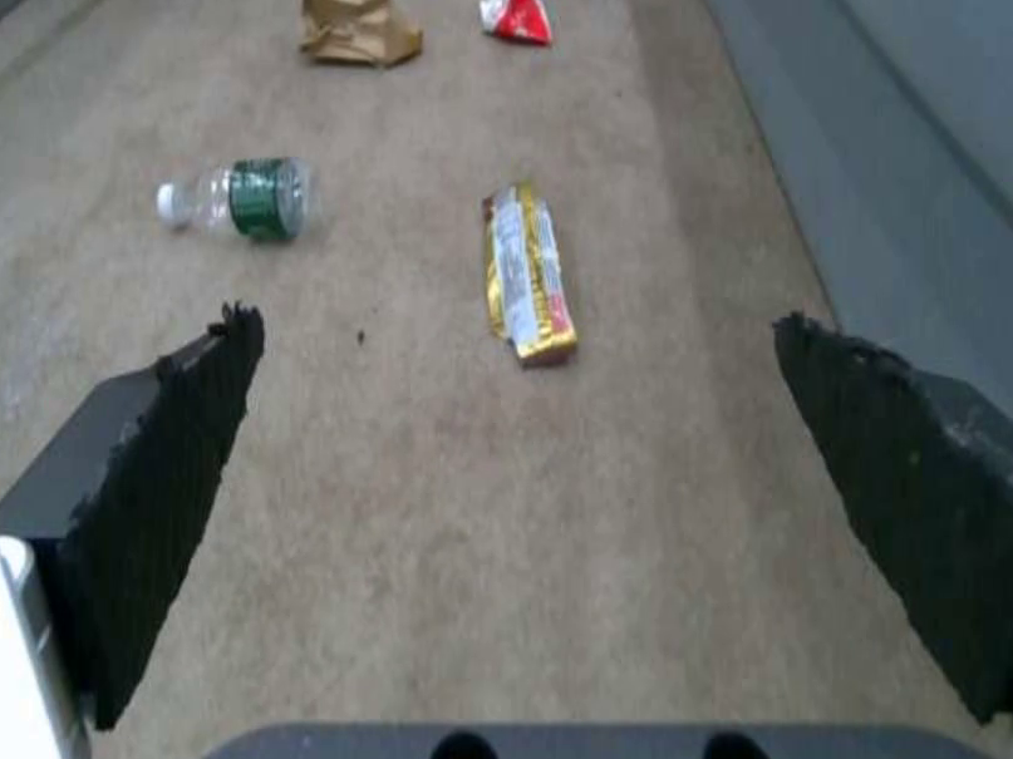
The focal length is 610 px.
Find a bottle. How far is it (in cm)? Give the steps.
Location: (259, 197)
Opposite edges: (157, 198), (309, 198)
Apparent size = 309 - 157 = 152 px
True size ≈ 16.6 cm
Depth = focal length · true size / apparent size = 610 · 16.6 / 152 = 66.6 cm
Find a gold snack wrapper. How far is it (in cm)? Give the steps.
Location: (522, 279)
Opposite edges: (502, 189), (541, 365)
Apparent size = √((541 - 502)² + (365 - 189)²) = 180 px
True size ≈ 18.0 cm
Depth = focal length · true size / apparent size = 610 · 18.0 / 180 = 61.0 cm
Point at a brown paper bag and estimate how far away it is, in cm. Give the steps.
Location: (364, 30)
Opposite edges: (304, 25), (420, 31)
Apparent size = √((420 - 304)² + (31 - 25)²) = 116 px
True size ≈ 17.0 cm
Depth = focal length · true size / apparent size = 610 · 17.0 / 116 = 89.4 cm
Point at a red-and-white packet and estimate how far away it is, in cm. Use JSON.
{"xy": [510, 9], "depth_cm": 93.1}
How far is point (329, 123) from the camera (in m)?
0.809
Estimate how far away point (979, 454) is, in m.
0.078
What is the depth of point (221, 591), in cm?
41.8
